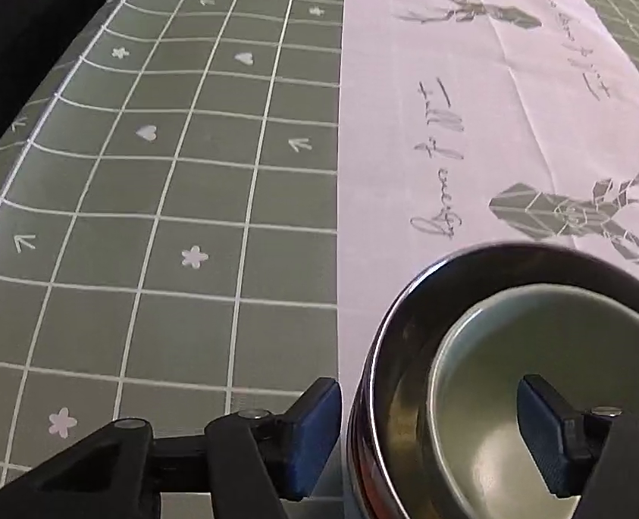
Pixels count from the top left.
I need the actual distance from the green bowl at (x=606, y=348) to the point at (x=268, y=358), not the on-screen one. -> ~14.4 centimetres.
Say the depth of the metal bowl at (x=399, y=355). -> ~15.0 centimetres.
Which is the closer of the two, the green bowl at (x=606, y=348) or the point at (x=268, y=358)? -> The green bowl at (x=606, y=348).
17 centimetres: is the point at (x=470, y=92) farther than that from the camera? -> Yes.
